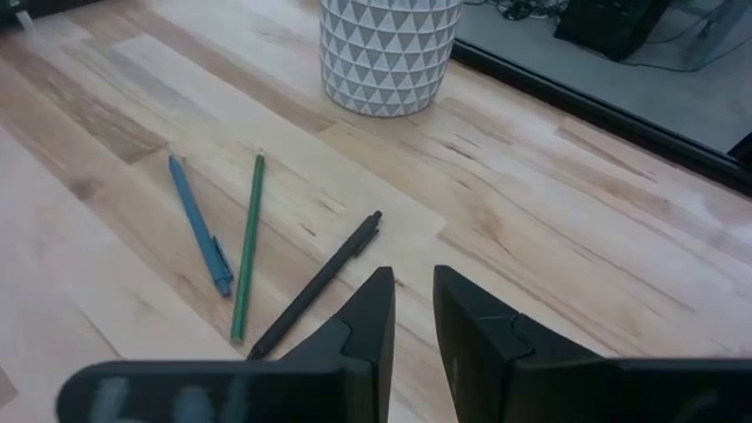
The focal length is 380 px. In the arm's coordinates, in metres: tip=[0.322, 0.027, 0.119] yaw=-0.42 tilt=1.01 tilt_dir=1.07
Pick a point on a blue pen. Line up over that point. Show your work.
Blue pen: at (197, 229)
Where the gripper would land: (366, 391)
Offset right in the picture ≈ -0.126 m
Offset up in the picture ≈ 0.107 m
Picture right, in the arm's axes = (cos(yaw), sin(yaw)) = (cos(-0.42), sin(-0.42)) = (0.913, -0.408)
Picture up, in the arm's axes = (-sin(yaw), cos(yaw)) = (0.408, 0.913)
Move = offset right × picture right + offset up × picture up = -0.126 × (0.913, -0.408) + 0.107 × (0.408, 0.913) = (-0.071, 0.149) m
New position = tip + move = (0.322, 0.027) + (-0.071, 0.149) = (0.251, 0.176) m
Distance to move = √((-0.071)² + 0.149²) = 0.165 m
Lined up already (within 0.02 m)? 0.165 ≥ 0.02, so no
